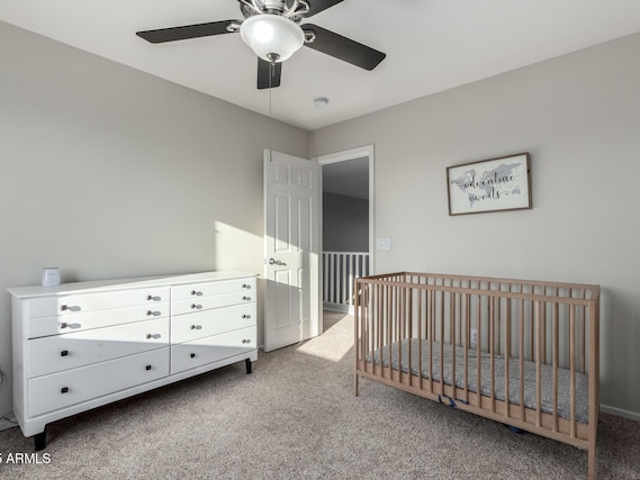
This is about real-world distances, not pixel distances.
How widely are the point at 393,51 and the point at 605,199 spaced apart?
5.62 feet

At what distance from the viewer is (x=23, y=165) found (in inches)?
85.9

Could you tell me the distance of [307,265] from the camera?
12.4 feet

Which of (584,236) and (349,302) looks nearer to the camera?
(584,236)

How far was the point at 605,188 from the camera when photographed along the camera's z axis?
85.8 inches

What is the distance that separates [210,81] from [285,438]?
268cm

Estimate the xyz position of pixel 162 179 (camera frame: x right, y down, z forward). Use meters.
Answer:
(-1.27, -0.49, 2.82)

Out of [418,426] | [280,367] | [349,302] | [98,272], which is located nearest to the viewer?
[418,426]

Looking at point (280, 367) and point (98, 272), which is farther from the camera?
point (280, 367)

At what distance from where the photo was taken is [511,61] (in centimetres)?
244

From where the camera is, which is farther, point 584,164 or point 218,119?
point 218,119

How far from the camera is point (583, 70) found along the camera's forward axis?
2.25 m

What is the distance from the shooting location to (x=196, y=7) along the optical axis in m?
1.93

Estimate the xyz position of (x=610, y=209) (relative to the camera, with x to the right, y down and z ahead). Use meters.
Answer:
(1.88, -0.20, 2.16)

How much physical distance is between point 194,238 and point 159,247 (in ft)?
0.98

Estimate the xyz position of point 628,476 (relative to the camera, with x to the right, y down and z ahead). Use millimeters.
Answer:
(1471, 1127, 1589)

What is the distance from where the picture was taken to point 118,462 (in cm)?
177

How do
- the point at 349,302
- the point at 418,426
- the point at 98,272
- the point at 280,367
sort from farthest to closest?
the point at 349,302
the point at 280,367
the point at 98,272
the point at 418,426

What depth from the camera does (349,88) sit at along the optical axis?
115 inches

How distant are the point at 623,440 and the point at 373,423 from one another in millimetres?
1396

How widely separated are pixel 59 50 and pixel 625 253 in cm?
390

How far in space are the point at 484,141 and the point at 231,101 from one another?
7.48 ft

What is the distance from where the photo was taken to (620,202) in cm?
213
